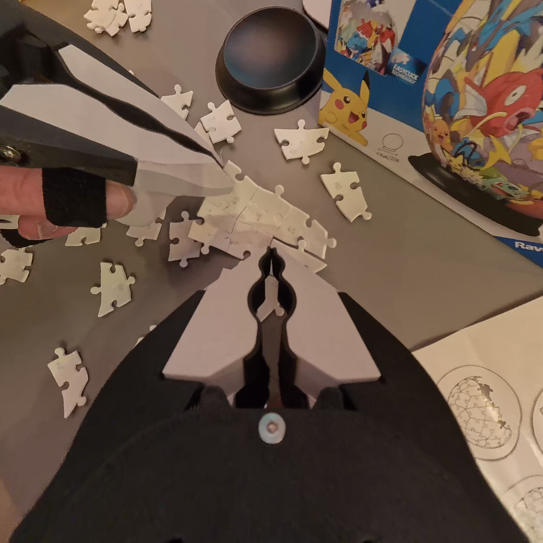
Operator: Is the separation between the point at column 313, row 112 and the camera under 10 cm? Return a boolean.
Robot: false
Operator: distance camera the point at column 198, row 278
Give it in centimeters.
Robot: Looking through the camera, the point at column 198, row 278 is about 16.7 cm away.
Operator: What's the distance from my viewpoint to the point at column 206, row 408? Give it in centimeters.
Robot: Looking through the camera, the point at column 206, row 408 is about 5.3 cm away.
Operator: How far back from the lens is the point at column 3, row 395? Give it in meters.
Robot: From the viewpoint of this photo, the point at column 3, row 395 is 0.169 m away.
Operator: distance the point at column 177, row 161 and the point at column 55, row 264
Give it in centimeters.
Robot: As the crow flies, the point at column 177, row 161 to the point at column 55, row 264 is 15.2 cm.
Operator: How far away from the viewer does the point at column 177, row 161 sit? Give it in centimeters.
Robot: The point at column 177, row 161 has a depth from the camera of 10.9 cm.
